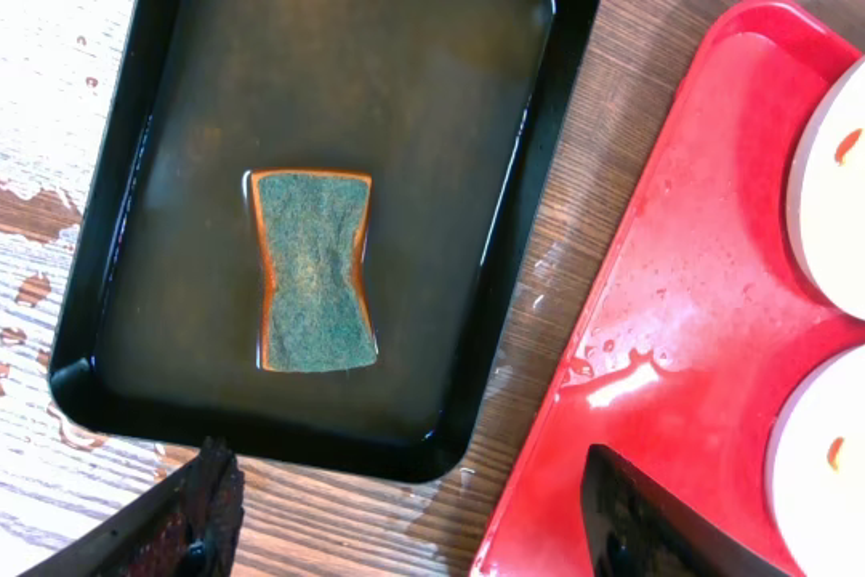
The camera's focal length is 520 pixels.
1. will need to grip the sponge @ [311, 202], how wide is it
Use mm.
Close to 43 mm.
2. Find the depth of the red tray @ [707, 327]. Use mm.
Roughly 326 mm from the viewpoint.
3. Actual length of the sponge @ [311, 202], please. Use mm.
It's 90 mm long.
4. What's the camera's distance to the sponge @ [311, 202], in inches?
About 9.0 in.
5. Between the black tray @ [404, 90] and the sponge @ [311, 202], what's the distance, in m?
Around 0.080 m, point to point.
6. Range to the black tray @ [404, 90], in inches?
I'd say 10.3 in.
